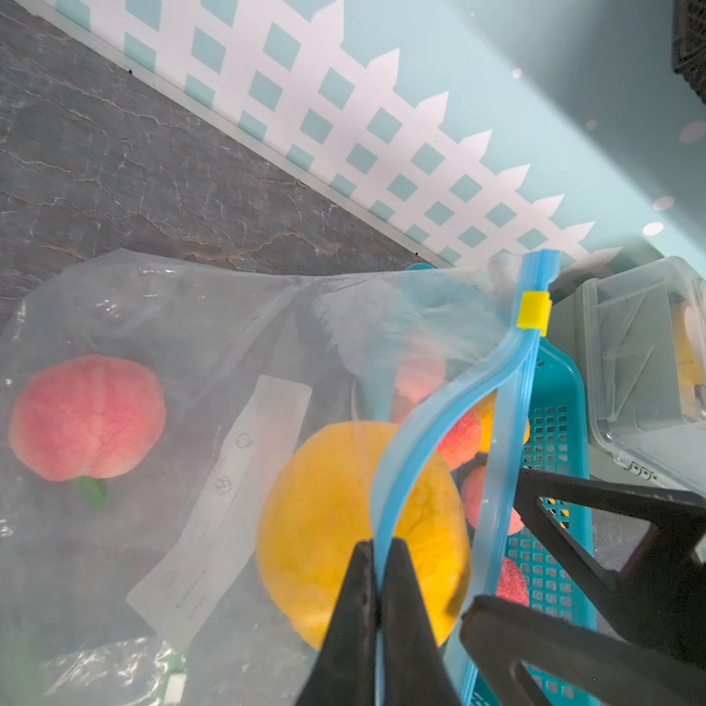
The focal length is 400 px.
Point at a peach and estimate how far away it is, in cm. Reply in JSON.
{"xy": [89, 410], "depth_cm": 26.9}
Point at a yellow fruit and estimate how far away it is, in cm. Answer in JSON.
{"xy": [434, 535], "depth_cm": 12.1}
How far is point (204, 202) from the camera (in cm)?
38.7
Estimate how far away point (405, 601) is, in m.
0.074
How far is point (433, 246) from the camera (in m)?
0.574
